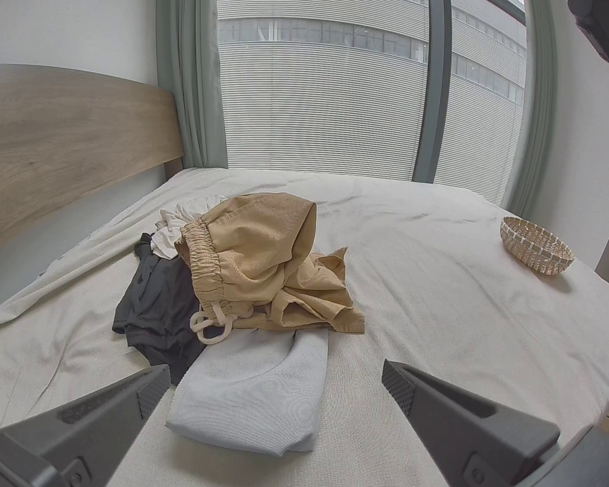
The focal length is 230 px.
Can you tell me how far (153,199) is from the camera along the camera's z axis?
728 mm

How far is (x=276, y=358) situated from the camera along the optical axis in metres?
0.226

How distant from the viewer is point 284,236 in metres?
0.258

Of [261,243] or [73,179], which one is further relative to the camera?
[73,179]

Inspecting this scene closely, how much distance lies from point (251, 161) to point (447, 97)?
1.380m

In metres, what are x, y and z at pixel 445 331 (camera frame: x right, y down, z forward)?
(0.235, 0.140, 0.333)

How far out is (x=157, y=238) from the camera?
389 millimetres

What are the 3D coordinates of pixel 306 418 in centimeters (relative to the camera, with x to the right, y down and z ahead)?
(0.7, 15.3, 17.0)

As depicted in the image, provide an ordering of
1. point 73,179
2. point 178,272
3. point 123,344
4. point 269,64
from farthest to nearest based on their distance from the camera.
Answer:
point 269,64 → point 73,179 → point 178,272 → point 123,344

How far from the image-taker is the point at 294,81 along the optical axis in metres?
1.250

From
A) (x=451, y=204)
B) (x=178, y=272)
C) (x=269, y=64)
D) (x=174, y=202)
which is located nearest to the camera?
(x=178, y=272)

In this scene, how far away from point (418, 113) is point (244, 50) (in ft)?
3.994

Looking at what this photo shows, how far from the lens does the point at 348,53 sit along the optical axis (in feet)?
3.926

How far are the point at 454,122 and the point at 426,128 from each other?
214 mm

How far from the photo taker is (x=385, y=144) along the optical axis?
149.3 centimetres

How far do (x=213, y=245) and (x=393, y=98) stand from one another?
5.386 ft

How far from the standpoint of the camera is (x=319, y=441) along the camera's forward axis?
180 mm

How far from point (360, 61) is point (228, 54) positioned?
81.8cm

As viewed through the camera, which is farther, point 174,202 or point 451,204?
point 451,204

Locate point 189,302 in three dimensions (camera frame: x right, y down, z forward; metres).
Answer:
(-0.152, 0.079, 0.273)

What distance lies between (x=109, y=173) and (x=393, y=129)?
162.7 cm

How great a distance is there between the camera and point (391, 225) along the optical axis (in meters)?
0.684

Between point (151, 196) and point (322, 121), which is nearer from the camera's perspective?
point (151, 196)
